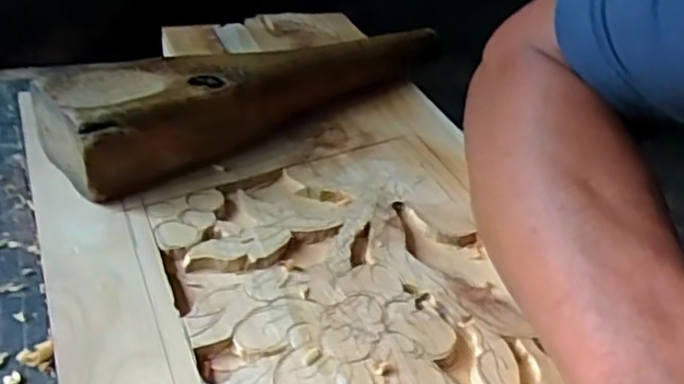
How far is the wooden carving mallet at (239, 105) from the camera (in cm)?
40.5
